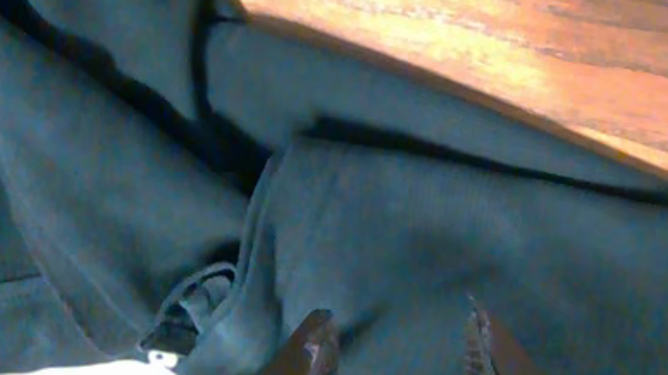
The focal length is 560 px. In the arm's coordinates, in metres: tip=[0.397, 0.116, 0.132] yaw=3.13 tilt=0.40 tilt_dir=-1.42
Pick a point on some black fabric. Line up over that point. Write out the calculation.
Black fabric: at (154, 179)
Where the gripper would land: (424, 232)
Error right in the picture ≈ -0.095 m
Error up in the picture ≈ 0.020 m
Picture right, in the arm's axes = (cos(yaw), sin(yaw)) = (cos(3.13), sin(3.13)) = (-1.000, 0.012)
Picture up, in the arm's axes = (-sin(yaw), cos(yaw)) = (-0.012, -1.000)
Move = error right × picture right + error up × picture up = -0.095 × (-1.000, 0.012) + 0.020 × (-0.012, -1.000) = (0.095, -0.021) m
Goal = tip + move = (0.397, 0.116) + (0.095, -0.021) = (0.492, 0.095) m
Distance to move = √(0.095² + (-0.021)²) = 0.097 m
Already lined up (within 0.02 m)? 0.097 ≥ 0.02, so no
